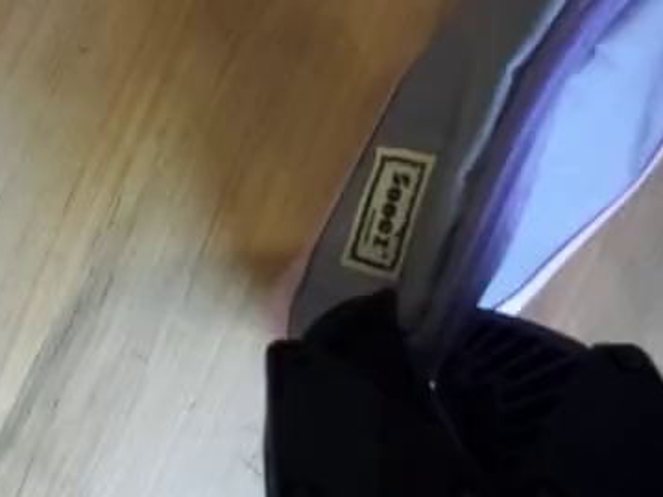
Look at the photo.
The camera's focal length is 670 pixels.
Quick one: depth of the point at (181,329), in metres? Approx. 0.266 metres.
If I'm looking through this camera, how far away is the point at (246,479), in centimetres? Approx. 26.0 centimetres.
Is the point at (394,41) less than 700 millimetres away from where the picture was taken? Yes.
